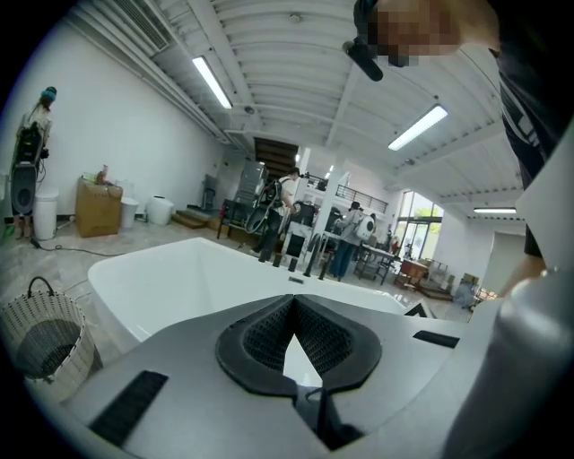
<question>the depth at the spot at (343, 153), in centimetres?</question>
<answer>279.3 cm.</answer>
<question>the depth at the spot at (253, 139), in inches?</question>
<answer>127.4 in.</answer>
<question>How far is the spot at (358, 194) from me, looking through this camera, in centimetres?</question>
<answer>590.0 cm.</answer>
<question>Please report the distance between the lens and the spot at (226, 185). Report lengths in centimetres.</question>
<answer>479.5 cm.</answer>
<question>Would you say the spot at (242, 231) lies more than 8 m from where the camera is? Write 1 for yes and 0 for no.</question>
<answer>0</answer>
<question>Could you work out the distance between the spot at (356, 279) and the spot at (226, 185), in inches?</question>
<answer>207.6 in.</answer>
